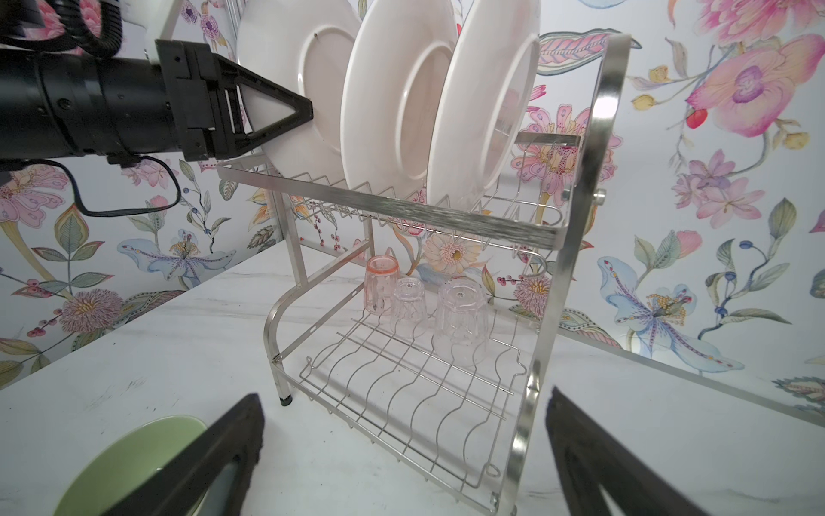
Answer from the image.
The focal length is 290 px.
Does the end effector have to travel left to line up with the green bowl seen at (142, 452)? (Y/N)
Y
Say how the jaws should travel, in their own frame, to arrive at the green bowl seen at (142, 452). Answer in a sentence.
Move 10.6 inches left, 9.1 inches down and 4.7 inches forward.
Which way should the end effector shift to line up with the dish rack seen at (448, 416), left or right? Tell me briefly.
Should be right.
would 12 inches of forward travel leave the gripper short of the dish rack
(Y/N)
N
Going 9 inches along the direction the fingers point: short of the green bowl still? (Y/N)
N
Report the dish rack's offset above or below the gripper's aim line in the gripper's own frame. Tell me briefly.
11.6 inches down in the wrist view.
